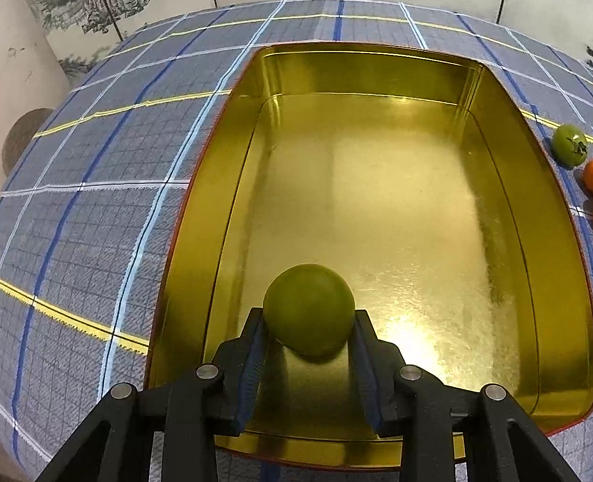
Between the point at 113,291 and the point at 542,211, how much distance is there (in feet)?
0.831

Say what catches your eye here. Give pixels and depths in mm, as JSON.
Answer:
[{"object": "smooth green fruit", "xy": [308, 308], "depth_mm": 100}, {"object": "gold-lined toffee tin", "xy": [400, 77], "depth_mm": 188}]

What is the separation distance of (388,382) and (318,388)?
2.23 inches

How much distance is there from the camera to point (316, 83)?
0.204m

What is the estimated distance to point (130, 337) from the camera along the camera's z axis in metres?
0.139

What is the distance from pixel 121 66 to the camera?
336 mm

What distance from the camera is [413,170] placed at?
171 mm

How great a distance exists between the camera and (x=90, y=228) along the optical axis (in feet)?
0.593

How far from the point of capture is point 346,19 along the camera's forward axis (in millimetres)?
315

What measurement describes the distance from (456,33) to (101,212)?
0.474 m

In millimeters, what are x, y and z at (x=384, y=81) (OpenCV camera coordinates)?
(67, -124, 195)

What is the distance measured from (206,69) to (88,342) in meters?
0.286

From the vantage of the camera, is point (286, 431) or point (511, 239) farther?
point (511, 239)

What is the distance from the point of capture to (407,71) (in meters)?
0.182

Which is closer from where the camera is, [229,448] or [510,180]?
[229,448]

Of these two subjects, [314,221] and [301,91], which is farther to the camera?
[301,91]

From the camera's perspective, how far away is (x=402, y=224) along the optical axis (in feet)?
0.505

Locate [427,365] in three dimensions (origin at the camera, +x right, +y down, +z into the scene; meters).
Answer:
(0.061, 0.059, 0.118)
